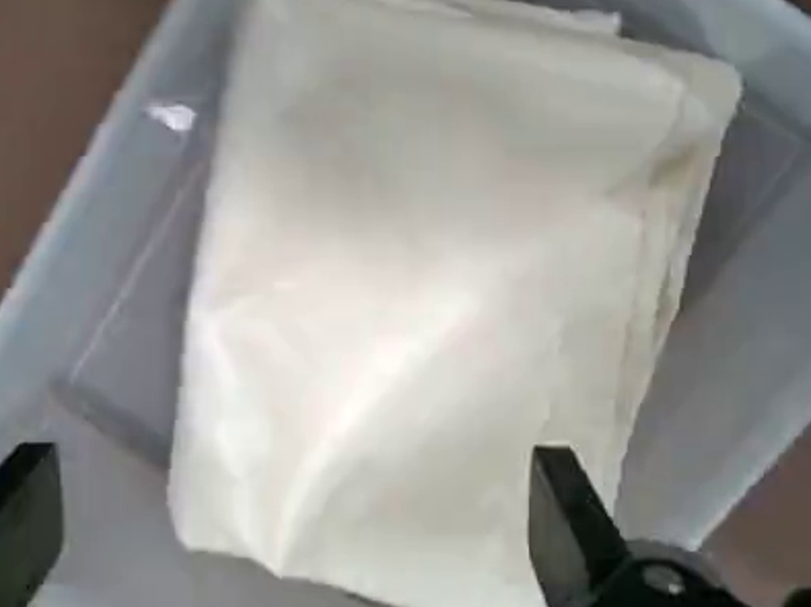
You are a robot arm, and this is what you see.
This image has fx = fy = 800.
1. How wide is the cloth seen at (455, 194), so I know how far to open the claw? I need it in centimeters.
17.2 centimeters.
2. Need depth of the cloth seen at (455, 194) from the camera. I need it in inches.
11.1 inches.
